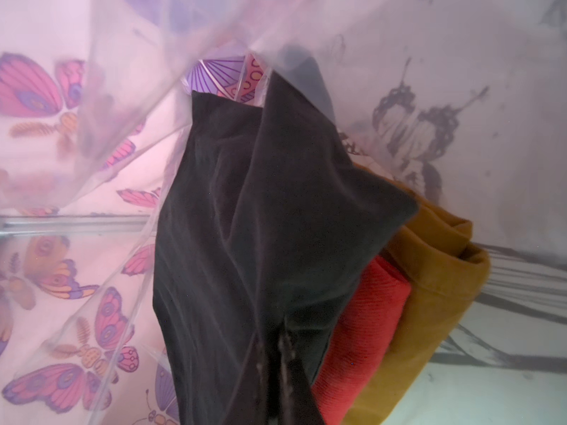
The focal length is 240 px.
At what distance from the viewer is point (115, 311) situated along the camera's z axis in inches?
20.28

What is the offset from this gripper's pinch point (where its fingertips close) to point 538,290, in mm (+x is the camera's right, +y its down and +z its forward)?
(114, -18, 13)

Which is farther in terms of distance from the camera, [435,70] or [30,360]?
[30,360]

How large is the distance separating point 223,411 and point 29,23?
349 mm

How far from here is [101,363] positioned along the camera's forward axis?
47.2cm

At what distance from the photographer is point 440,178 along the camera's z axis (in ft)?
0.458

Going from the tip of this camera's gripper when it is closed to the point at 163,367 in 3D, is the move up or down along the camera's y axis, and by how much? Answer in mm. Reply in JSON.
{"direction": "down", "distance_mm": 275}

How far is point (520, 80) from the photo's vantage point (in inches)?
4.47

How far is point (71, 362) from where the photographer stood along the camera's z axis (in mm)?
449

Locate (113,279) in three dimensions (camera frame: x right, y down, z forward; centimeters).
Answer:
(-39.4, 14.5, 53.3)

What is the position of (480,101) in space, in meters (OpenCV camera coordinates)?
(0.099, -0.053, 0.126)

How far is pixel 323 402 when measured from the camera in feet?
0.350

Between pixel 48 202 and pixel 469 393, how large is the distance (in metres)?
0.654

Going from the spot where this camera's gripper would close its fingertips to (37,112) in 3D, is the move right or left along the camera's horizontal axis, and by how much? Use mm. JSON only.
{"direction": "left", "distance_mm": 308}

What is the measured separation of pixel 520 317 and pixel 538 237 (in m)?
0.034

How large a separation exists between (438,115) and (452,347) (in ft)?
0.393

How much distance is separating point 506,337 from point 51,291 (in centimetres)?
68.6

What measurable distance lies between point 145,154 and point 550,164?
462 millimetres

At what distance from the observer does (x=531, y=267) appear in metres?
0.111

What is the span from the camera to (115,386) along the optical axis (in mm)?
473

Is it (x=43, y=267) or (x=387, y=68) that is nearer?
(x=387, y=68)

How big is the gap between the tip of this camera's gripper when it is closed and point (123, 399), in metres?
0.581

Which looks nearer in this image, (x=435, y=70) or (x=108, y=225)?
(x=435, y=70)

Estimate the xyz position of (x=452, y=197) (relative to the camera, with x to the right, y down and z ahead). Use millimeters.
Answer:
(92, -8, 135)

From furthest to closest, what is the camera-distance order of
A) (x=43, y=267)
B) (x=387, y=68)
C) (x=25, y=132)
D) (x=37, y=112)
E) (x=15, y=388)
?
(x=43, y=267) > (x=15, y=388) > (x=25, y=132) > (x=37, y=112) > (x=387, y=68)

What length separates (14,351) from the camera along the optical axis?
414mm

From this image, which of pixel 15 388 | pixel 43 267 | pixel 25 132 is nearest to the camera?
pixel 25 132
